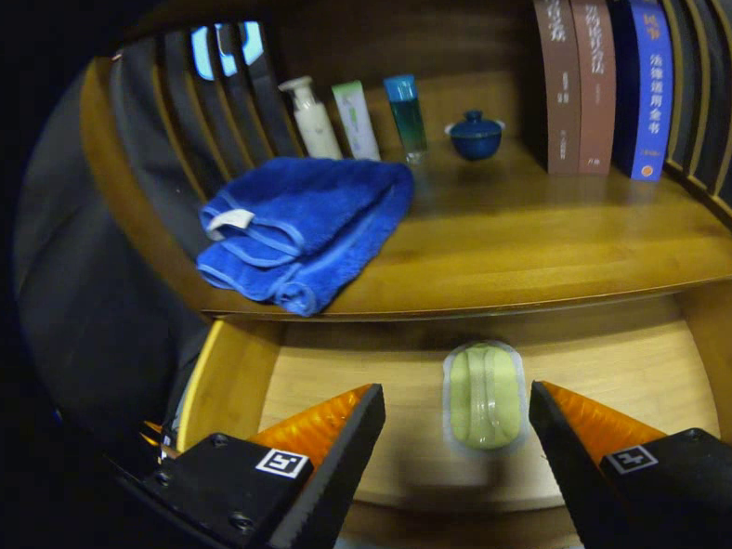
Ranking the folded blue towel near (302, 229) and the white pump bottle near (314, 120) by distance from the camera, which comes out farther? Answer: I'd go with the white pump bottle.
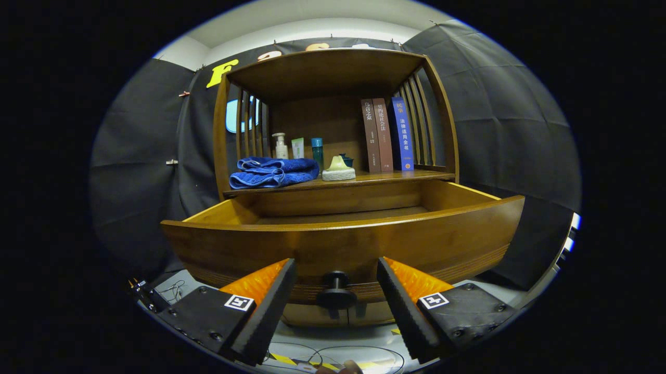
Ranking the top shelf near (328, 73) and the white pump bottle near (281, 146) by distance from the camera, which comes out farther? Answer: I'd go with the white pump bottle.
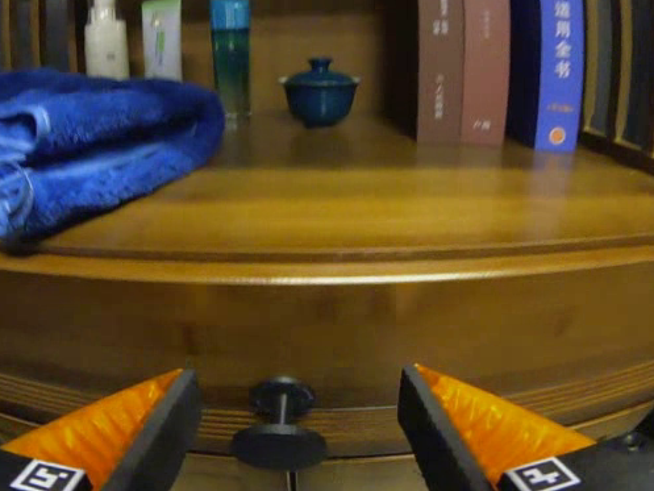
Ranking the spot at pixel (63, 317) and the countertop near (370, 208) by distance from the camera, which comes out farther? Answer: I'd go with the countertop near (370, 208).
